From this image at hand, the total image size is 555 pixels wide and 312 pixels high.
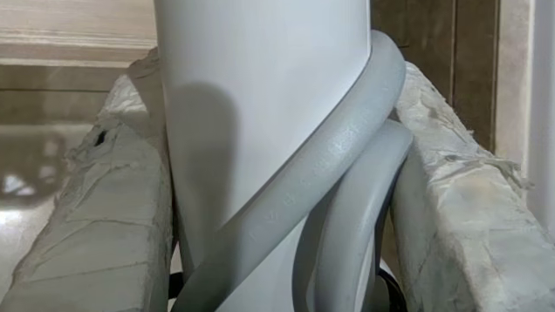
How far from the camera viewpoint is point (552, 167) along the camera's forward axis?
1.709 feet

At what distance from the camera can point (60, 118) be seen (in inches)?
34.52

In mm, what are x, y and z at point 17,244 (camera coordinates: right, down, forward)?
(-408, 139, 870)

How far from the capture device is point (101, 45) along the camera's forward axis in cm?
65.1

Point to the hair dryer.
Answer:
(263, 75)

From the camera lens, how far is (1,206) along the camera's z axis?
85.2 cm

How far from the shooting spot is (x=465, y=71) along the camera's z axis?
22.60 inches

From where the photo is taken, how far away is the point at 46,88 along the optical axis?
0.860m

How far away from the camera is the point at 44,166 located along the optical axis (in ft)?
2.870
